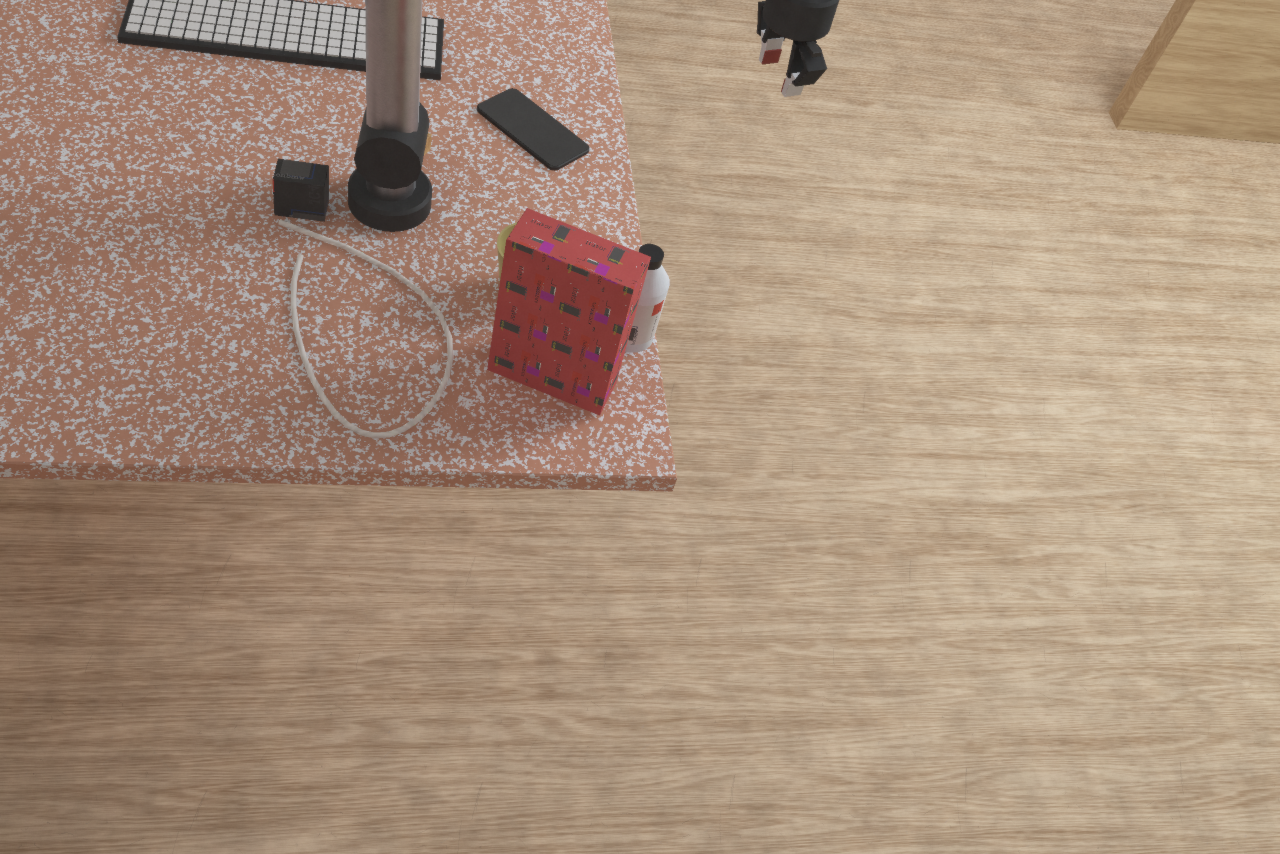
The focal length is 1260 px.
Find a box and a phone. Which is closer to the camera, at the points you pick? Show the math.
Box: pixel (565, 310), depth ≈ 137.0 cm
Phone: pixel (533, 129), depth ≈ 175.7 cm
Comparison: 137.0 < 175.7
Answer: box
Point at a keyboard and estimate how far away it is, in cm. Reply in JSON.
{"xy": [267, 31], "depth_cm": 176.3}
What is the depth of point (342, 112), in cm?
171.6
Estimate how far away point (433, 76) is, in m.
1.787
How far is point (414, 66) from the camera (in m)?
1.438
